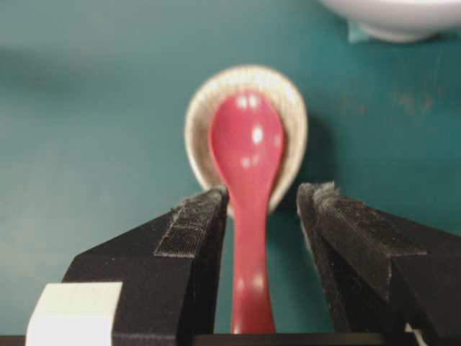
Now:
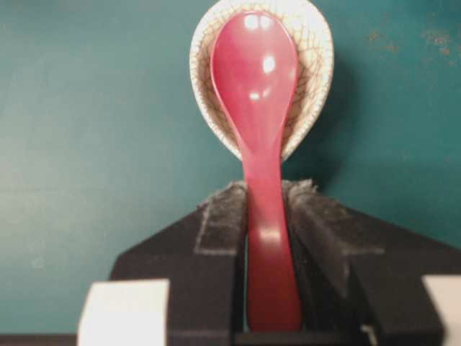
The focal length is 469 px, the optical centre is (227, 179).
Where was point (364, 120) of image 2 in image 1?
[340, 174]
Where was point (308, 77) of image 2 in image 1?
[288, 142]
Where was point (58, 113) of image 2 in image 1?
[75, 183]
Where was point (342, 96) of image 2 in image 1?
[320, 155]
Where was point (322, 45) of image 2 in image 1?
[297, 113]
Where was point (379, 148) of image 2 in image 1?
[355, 199]
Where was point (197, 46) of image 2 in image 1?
[192, 122]
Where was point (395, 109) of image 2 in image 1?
[367, 164]
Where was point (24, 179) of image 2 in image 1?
[47, 243]
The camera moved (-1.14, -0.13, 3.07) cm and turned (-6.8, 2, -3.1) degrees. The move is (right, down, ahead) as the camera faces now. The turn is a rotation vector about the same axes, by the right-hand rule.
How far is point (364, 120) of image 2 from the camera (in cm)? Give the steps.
In image 1: (340, 174)
Lens distortion: small
Without the rotation = (340, 174) rotated by (6.8, -2, 3.1) degrees = (325, 124)
Parallax in x = 325 − 364 = -39 px
Pixels from centre = 325 − 227 = 98 px
Depth = (focal length × move right − pixels from centre × move ahead) ÷ parallax = (469 × (-1.14) − 98 × 3.07) ÷ (-39) = (-534.66 − 300.86) ÷ (-39) = -835.52 ÷ (-39) = 21.4 cm
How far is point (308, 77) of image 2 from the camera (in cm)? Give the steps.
In image 1: (288, 142)
Lens distortion: small
Without the rotation = (288, 142) rotated by (6.8, -2, 3.1) degrees = (276, 88)
Parallax in x = 276 − 308 = -32 px
Pixels from centre = 276 − 227 = 49 px
Depth = (focal length × move right − pixels from centre × move ahead) ÷ parallax = (469 × (-1.14) − 49 × 3.07) ÷ (-32) = (-534.66 − 150.43) ÷ (-32) = -685.09 ÷ (-32) = 21.4 cm
